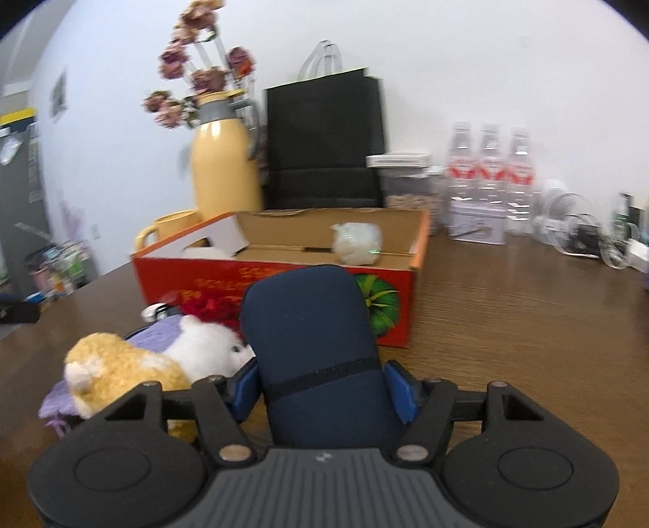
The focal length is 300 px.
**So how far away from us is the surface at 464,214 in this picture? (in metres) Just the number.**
0.477

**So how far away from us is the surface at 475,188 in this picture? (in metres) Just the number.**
0.521

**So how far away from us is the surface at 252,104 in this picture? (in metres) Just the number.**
0.479

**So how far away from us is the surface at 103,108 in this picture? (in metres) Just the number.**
0.921

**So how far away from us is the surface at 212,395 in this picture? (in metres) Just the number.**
0.084

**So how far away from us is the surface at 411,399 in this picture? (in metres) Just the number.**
0.095

